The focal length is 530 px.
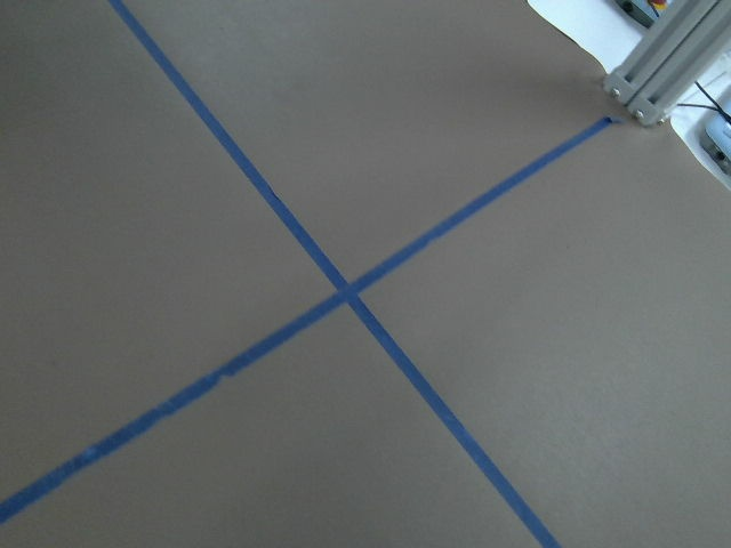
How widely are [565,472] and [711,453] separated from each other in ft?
0.399

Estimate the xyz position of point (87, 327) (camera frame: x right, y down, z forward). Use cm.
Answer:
(-17.2, 3.4, 32.5)

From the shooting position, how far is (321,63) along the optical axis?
0.478m

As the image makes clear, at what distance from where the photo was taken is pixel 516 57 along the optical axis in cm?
54.6

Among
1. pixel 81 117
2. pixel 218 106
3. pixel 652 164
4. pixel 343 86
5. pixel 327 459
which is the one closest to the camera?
pixel 327 459

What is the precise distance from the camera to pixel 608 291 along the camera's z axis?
0.430 m

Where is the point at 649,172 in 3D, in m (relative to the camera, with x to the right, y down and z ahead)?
(0.273, -0.096, 0.509)

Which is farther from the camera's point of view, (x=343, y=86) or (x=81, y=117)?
(x=343, y=86)

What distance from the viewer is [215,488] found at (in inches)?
11.79

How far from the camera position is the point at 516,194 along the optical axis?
0.457m

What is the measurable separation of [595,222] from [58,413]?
42.8cm

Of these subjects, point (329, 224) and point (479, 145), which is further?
point (479, 145)

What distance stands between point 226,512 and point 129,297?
0.479 ft

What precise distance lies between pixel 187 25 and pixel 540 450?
0.446 metres

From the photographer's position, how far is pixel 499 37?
0.556 metres

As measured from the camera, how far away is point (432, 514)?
319 mm

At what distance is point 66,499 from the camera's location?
28.1cm

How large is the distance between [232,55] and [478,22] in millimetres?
266

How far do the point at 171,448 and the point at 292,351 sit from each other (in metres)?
0.091

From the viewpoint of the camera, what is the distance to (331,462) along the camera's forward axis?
0.320 m

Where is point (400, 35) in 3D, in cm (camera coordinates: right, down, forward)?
(3.3, -23.3, 52.0)

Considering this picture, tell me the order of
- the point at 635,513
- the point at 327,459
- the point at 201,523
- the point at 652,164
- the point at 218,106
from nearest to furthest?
the point at 201,523
the point at 327,459
the point at 635,513
the point at 218,106
the point at 652,164

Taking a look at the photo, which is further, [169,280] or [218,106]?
[218,106]
